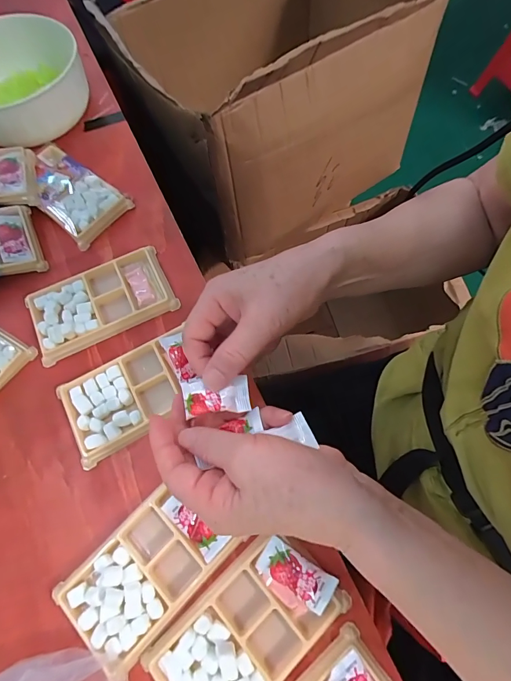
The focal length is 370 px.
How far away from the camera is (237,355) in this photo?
252 millimetres

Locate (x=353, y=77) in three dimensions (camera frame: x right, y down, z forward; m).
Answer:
(0.155, -0.418, 0.577)

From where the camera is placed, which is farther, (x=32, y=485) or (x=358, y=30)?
(x=358, y=30)

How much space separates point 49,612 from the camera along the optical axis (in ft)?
0.954

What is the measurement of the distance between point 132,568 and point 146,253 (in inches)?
11.24

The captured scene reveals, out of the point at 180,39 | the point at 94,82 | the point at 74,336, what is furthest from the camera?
the point at 180,39

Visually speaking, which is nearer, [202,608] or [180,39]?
[202,608]

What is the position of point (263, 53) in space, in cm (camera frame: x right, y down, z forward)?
(1.9, -69.1, 87.2)

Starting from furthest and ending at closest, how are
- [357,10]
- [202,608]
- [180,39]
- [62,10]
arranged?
[357,10] → [180,39] → [62,10] → [202,608]

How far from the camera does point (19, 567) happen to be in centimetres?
30.2

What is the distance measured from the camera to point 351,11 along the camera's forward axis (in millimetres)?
917

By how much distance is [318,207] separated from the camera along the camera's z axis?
28.94 inches

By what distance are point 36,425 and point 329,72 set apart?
23.81 inches

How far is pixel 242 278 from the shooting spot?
26.3 centimetres

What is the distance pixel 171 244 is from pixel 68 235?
0.115 meters

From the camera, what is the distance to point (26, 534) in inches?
12.19

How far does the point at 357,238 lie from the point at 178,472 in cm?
21.3

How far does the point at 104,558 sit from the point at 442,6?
2.846 ft

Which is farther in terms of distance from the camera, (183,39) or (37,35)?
(183,39)

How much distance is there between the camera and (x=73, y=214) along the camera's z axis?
0.399m

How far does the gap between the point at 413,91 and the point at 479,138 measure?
1.013 metres

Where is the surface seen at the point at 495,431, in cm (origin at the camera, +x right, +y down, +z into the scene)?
(16.4, 6.2, 26.1)

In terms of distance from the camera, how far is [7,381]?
34.7 centimetres
